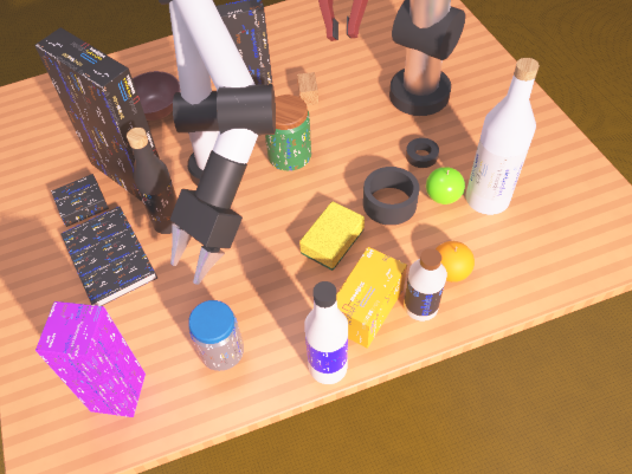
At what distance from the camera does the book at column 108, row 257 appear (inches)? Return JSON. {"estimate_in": 43.8}
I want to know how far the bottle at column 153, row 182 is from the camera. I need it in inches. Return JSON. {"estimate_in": 41.1}
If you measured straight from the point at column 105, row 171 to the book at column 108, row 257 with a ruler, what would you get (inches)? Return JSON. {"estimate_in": 8.2}
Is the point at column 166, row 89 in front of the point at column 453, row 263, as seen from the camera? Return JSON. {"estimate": false}
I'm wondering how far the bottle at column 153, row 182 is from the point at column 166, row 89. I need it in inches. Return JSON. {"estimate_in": 15.5}
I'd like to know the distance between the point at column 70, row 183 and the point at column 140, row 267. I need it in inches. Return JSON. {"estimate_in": 9.9}
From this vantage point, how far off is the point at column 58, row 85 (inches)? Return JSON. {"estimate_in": 42.4}
